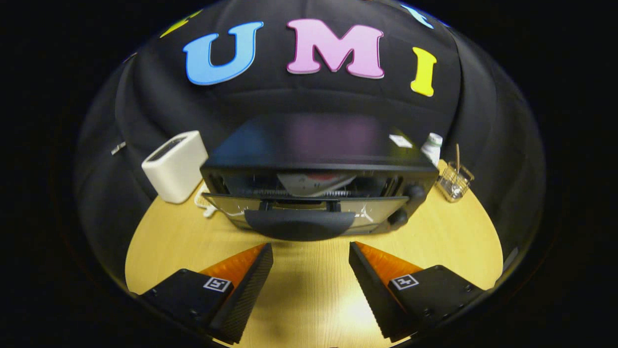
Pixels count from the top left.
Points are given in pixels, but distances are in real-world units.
I want to know how far point (205, 173) is from point (382, 224).
0.28 m
I want to know how far point (415, 128) is from point (191, 171).
0.96 m
I want to know how far point (346, 279) is from point (423, 97).
0.88 m
Need the closer of point (191, 171) and point (382, 224) to the camera.
point (382, 224)
Could you estimate how far point (205, 173) is from the camera?
0.18 m
Depth of point (423, 97) from the viewer?
0.56 m
